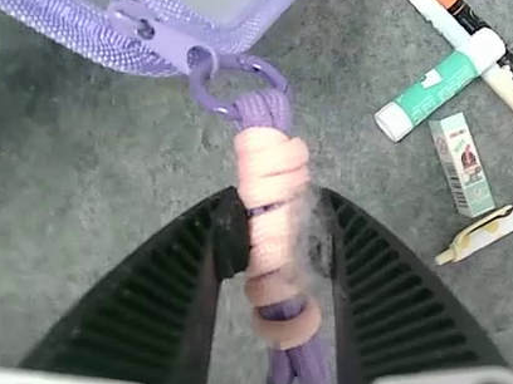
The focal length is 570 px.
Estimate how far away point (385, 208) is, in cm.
31.8
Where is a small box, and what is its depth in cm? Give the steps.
Position in the image: (460, 165)
Edge pixels: (445, 118), (479, 214)
Apparent span = √((479 - 445)² + (214 - 118)²) = 102 px
Physical span ≈ 5.8 cm
Depth = focal length · physical span / apparent span = 570 · 5.8 / 102 = 32.4 cm
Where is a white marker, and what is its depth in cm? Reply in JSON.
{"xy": [502, 83], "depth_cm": 33.6}
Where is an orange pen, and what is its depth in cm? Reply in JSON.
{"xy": [468, 15], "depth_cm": 33.1}
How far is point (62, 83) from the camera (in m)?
0.28
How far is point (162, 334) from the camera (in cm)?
8.8
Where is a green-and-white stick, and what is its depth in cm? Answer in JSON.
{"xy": [439, 83], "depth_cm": 30.9}
